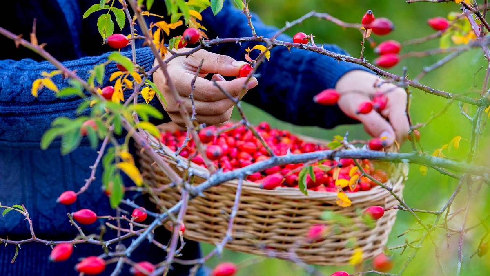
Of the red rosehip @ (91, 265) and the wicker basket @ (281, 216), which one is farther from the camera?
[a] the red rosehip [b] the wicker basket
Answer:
b
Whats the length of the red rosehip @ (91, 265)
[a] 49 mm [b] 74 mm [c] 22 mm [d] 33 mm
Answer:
c
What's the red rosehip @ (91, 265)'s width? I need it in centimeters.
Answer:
1.4 cm
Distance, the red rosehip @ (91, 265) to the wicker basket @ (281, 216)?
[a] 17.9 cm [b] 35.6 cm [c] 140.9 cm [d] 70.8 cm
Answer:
b
